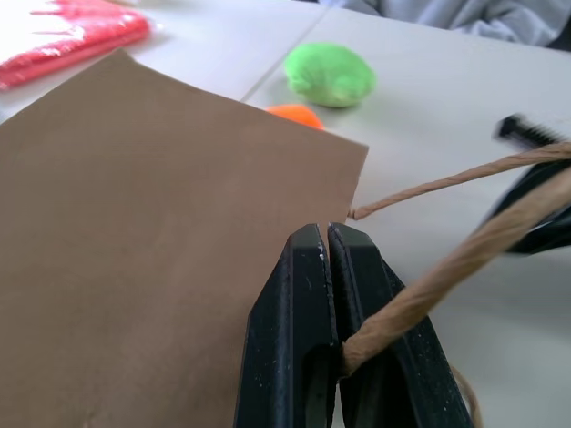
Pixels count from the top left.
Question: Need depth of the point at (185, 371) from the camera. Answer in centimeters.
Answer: 9.8 centimeters

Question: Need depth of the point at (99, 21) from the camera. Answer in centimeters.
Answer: 43.0 centimeters

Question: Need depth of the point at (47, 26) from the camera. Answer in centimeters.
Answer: 41.0 centimeters

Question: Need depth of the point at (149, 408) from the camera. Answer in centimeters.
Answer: 9.1 centimeters

